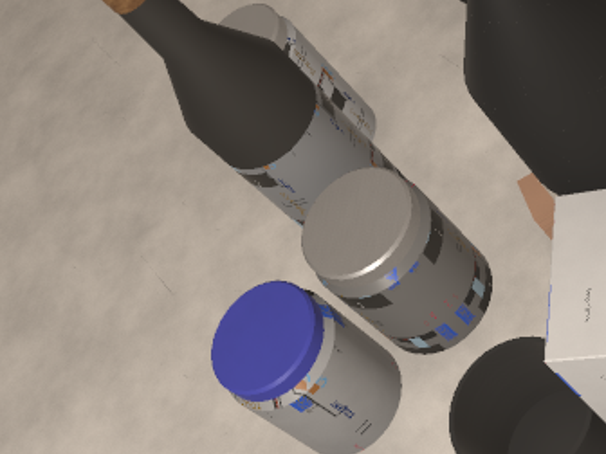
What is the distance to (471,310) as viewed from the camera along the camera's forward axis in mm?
785

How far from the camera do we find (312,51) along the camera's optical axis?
87.1cm

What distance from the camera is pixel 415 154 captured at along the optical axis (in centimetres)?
90.3

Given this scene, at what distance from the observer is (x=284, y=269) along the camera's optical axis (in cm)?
92.1

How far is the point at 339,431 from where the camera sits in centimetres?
77.5

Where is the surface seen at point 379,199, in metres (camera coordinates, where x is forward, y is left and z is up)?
(0.744, -0.047, 0.017)

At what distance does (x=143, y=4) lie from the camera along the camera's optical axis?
2.227ft

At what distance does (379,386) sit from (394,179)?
0.135 meters

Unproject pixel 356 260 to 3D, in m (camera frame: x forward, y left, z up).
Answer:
(0.731, -0.032, -0.020)

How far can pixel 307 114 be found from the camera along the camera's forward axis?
75.4cm

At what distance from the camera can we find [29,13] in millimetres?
1295

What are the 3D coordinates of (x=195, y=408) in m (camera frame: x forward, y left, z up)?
(0.904, 0.077, -0.131)

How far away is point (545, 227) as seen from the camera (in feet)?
2.524
